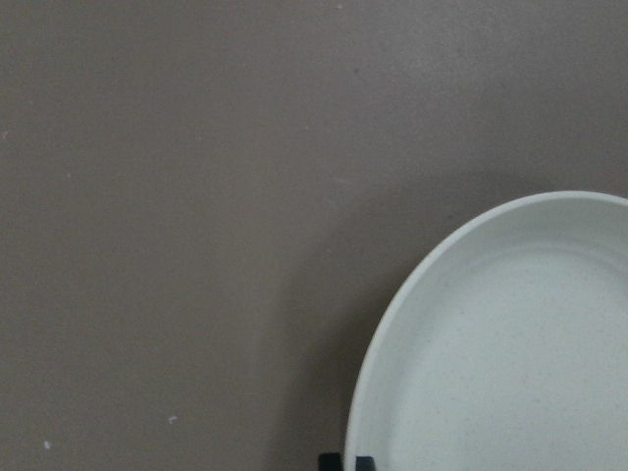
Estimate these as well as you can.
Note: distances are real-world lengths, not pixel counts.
Tell me the distance between the spot at (x=289, y=432) and the spot at (x=161, y=413). -> 4.6 cm
Let me know the depth of the spot at (x=339, y=364). -> 17.2 cm
the spot at (x=90, y=268) further than 9 cm from cam -> Yes
Find the distance between the spot at (x=90, y=268) and the spot at (x=64, y=61). -> 7.3 cm
how far the spot at (x=339, y=364) from the spot at (x=557, y=32) -> 18.0 cm
i need the depth for the spot at (x=161, y=413) -> 15.6 cm
